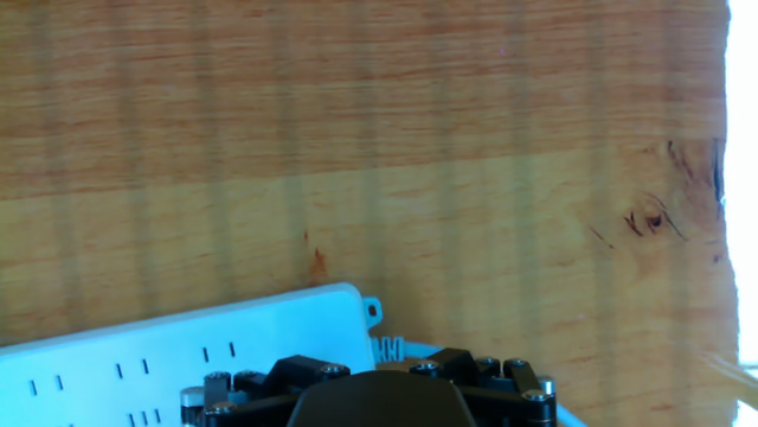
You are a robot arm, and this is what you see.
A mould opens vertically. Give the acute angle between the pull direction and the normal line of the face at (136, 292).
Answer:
~0 deg
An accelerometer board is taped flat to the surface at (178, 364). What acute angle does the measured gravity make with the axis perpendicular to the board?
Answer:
~1 deg
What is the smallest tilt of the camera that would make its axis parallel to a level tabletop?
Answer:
~85 deg
